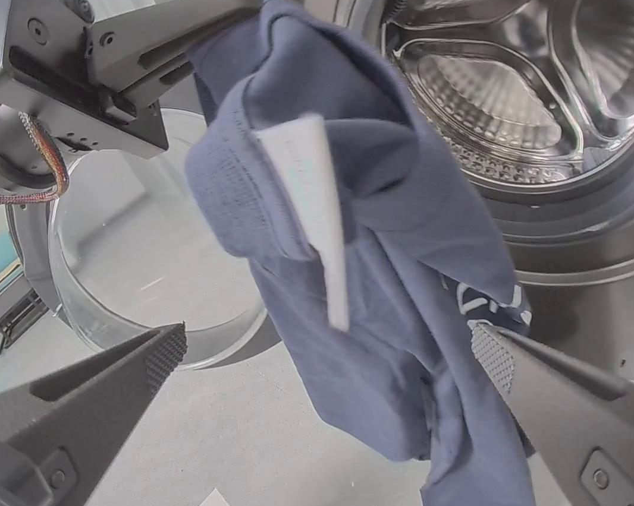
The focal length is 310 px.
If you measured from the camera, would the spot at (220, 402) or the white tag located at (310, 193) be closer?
It's the white tag located at (310, 193).

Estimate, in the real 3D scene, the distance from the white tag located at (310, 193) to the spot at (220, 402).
Looks like 82.6cm.

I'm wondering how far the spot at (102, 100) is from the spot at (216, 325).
They're about 38.5cm apart.

